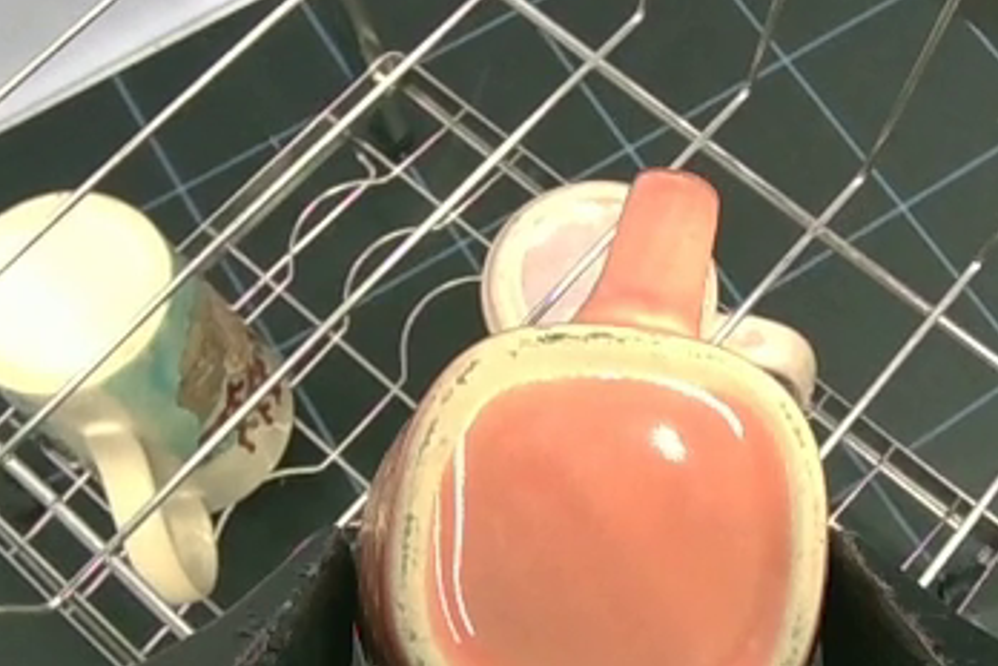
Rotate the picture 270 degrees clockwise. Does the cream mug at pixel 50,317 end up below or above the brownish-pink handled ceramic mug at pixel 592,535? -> below
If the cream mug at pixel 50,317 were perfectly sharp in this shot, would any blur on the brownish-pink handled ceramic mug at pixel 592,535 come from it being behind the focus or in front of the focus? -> in front of the focus
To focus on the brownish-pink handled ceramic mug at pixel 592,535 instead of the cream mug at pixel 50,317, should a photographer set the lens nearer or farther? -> nearer
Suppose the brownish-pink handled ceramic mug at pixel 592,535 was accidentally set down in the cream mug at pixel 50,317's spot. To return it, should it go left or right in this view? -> right
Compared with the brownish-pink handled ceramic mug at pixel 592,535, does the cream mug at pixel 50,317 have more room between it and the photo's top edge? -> no
